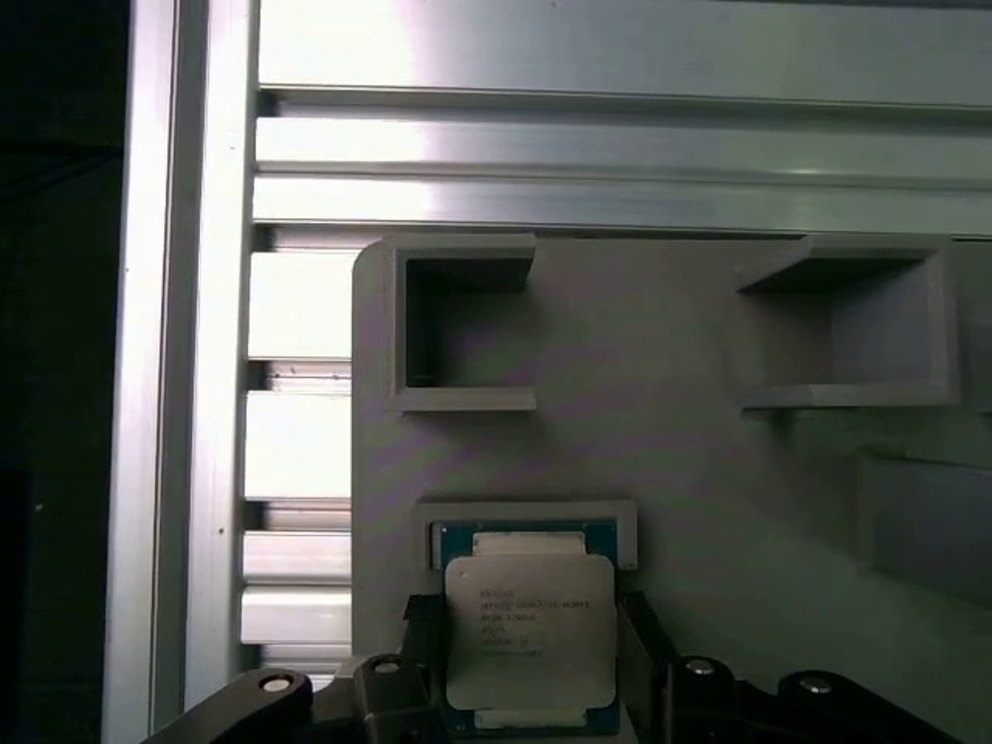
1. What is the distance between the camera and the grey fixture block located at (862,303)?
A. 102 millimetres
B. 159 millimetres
B. 159 millimetres
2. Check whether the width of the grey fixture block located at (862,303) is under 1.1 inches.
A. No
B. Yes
A. No
